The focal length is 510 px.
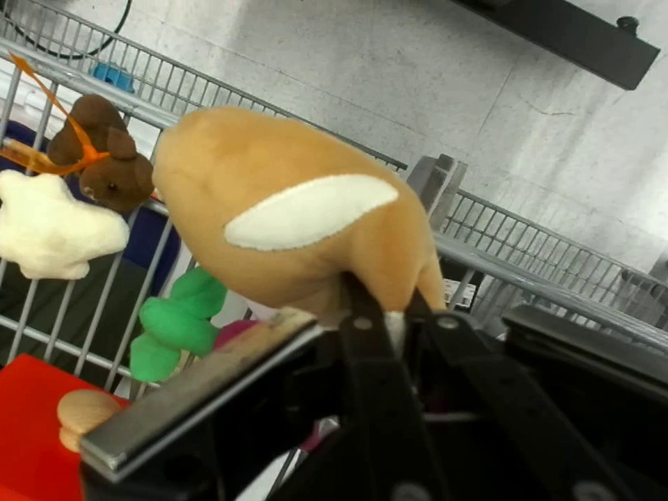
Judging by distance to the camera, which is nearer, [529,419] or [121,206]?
[529,419]

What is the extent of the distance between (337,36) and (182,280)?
2.572 feet

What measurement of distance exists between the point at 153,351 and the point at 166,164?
0.16 metres

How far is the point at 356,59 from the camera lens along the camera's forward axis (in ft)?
3.10

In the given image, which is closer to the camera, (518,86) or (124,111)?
(124,111)

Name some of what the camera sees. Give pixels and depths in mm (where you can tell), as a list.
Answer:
- tan plush toy [277,181]: 147 mm
- wire shelf [542,283]

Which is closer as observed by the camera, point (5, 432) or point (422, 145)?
point (5, 432)

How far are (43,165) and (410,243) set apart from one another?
0.20 metres

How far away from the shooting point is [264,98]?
3.155 feet

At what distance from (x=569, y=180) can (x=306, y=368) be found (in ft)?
3.35

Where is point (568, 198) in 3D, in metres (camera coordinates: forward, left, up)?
(1.028, -0.449, 0.100)

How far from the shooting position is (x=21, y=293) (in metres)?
0.30

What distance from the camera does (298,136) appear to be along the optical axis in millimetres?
157

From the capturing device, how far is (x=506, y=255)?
3.183 ft

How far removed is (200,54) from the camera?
0.94m

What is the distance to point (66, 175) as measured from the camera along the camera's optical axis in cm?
24.8

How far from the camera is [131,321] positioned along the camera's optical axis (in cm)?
29.0

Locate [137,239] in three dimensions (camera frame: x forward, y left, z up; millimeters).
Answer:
(655, 260, 14)
